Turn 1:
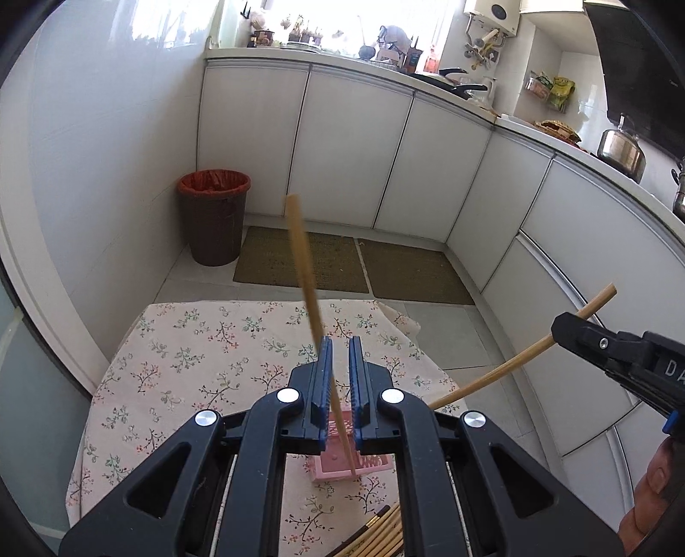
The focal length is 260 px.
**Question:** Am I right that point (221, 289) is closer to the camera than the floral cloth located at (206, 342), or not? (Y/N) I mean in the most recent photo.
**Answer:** N.

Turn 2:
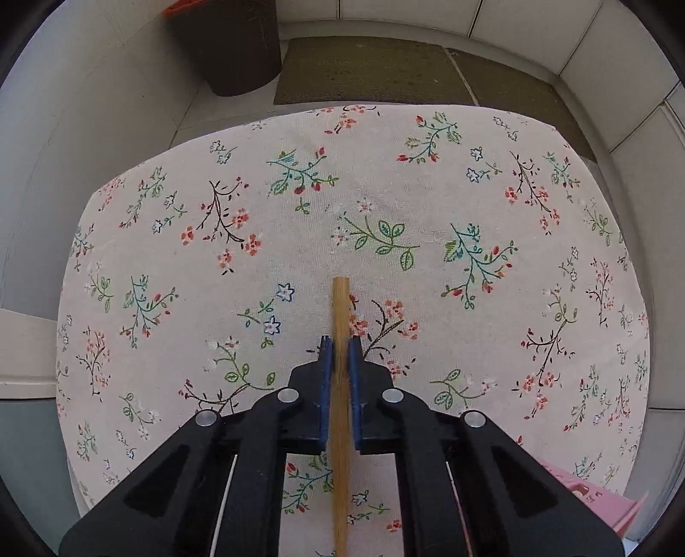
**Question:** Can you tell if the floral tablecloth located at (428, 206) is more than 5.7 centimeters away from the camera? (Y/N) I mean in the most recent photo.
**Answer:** Y.

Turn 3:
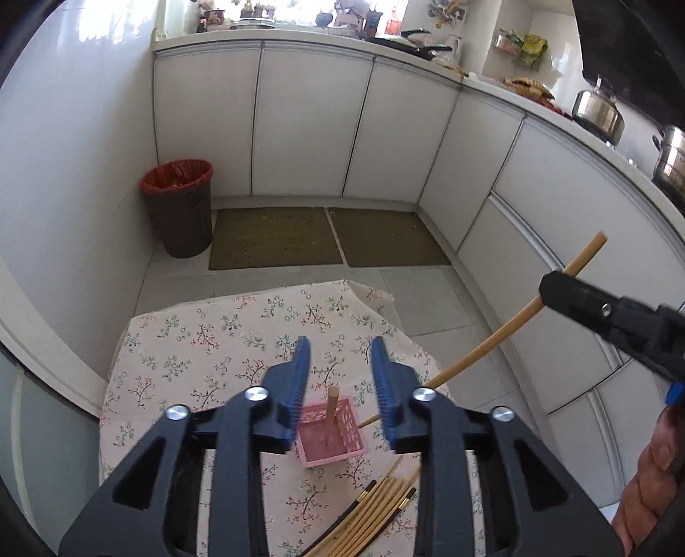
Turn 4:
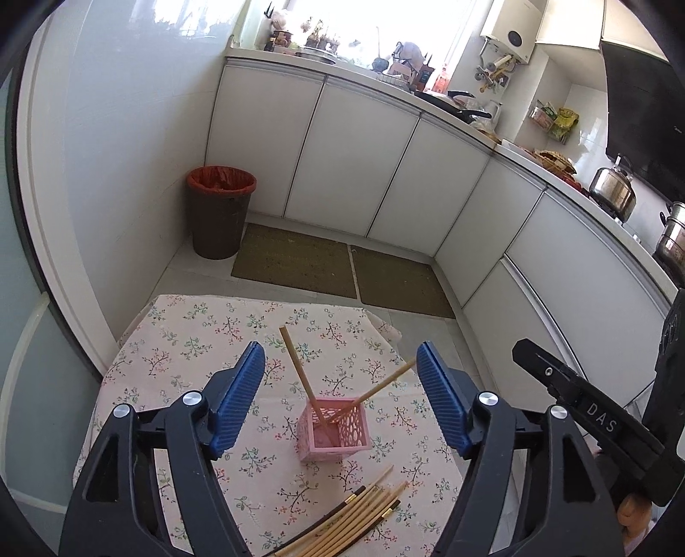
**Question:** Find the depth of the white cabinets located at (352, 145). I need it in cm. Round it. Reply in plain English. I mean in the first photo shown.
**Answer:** 92 centimeters, roughly.

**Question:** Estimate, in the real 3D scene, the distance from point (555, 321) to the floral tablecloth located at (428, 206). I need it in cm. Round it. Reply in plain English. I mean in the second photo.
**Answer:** Roughly 11 centimeters.

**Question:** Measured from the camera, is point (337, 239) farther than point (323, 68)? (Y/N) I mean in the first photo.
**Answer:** Y.

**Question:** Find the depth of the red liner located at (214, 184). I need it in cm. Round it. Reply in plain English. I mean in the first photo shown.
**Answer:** Close to 87 centimeters.

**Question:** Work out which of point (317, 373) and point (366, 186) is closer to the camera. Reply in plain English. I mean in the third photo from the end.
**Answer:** Going with point (317, 373).

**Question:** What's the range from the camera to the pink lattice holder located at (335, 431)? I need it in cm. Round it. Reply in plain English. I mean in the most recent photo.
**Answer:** Maybe 37 centimeters.

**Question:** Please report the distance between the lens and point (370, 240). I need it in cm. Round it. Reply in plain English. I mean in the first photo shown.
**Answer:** Point (370, 240) sits about 126 centimeters away.

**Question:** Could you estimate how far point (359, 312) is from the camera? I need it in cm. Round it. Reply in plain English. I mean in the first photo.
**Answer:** That's 49 centimeters.

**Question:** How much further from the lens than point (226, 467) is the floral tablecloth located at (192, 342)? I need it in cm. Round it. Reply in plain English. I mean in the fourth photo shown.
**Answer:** by 13 centimeters

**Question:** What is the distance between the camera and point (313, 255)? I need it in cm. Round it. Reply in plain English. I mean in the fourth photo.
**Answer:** I'd say 116 centimeters.

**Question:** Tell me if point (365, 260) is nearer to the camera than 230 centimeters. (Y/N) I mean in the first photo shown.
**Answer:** Y.

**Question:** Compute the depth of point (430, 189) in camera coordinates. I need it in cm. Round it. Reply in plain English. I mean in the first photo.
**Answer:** About 107 centimeters.

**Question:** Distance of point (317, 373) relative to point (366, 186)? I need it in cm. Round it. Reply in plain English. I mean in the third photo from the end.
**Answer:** About 10 centimeters.

